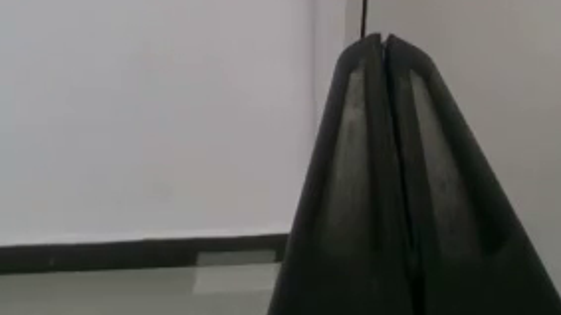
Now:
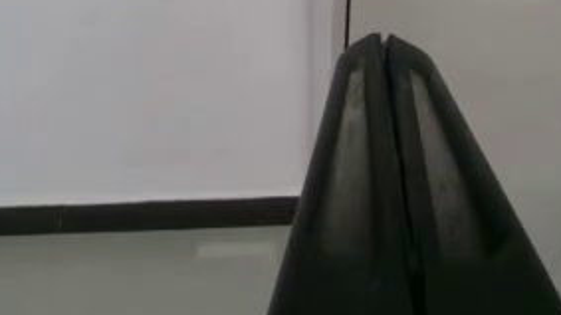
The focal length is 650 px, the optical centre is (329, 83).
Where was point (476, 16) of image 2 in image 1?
[503, 82]
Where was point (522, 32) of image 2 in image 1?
[553, 98]
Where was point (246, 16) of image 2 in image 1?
[245, 53]
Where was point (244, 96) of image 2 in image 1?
[243, 134]
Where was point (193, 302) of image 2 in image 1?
out of view
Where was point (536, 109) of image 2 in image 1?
out of view
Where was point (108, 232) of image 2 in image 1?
[99, 271]
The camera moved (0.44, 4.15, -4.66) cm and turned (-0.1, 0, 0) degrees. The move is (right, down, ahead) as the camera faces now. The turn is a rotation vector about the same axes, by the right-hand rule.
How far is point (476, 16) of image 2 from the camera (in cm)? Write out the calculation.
Match in image 1: (503, 82)
Lens distortion: small
With the camera's turn undone = (503, 82) rotated by (0.1, 0, 0) degrees = (503, 81)
Shift in y = 81 - 16 = 65 px
Pixels from centre = 81 - 83 = -2 px
Depth = (focal length * move down - pixels from centre * move ahead) / shift = (650 * 4.15 - (-2) * (-4.66)) / 65 = (2697.5 - 9.32) / 65 = 2688.18 / 65 = 41.4 cm
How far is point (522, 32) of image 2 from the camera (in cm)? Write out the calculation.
Match in image 1: (553, 98)
Lens distortion: small
With the camera's turn undone = (553, 98) rotated by (0.1, 0, 0) degrees = (553, 97)
Shift in y = 97 - 32 = 65 px
Pixels from centre = 97 - 83 = 14 px
Depth = (focal length * move down - pixels from centre * move ahead) / shift = (650 * 4.15 - 14 * (-4.66)) / 65 = (2697.5 - (-65.24)) / 65 = 2762.74 / 65 = 42.5 cm
